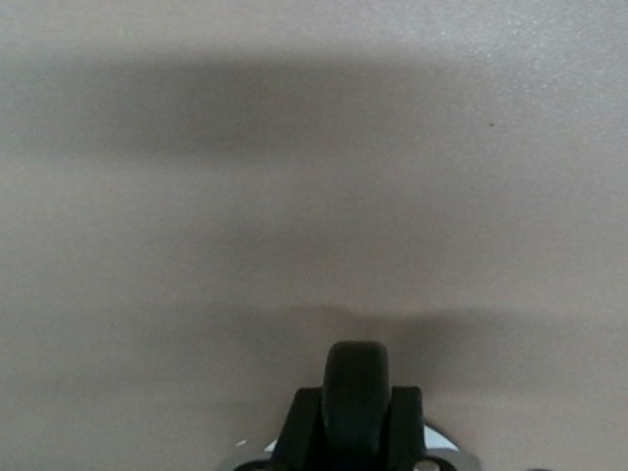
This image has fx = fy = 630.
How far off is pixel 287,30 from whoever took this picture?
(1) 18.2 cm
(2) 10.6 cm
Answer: (1) 18.2 cm
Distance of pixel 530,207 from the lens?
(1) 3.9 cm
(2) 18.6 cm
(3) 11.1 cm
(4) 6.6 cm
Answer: (2) 18.6 cm
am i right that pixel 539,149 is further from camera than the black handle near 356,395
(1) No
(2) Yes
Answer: (2) Yes
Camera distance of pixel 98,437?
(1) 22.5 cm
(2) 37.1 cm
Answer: (1) 22.5 cm
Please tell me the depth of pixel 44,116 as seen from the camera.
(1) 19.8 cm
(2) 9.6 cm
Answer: (1) 19.8 cm
